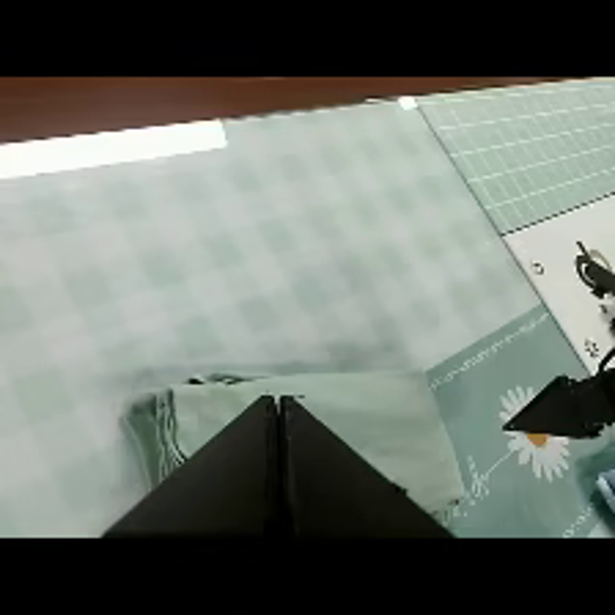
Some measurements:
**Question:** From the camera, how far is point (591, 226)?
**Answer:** approx. 115.5 cm

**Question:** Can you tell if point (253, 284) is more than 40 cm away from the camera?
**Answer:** yes

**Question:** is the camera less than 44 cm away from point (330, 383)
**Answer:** no

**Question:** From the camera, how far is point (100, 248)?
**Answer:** approx. 61.2 cm

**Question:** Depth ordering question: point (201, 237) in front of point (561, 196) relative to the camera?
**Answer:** yes

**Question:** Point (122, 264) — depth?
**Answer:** approx. 61.7 cm

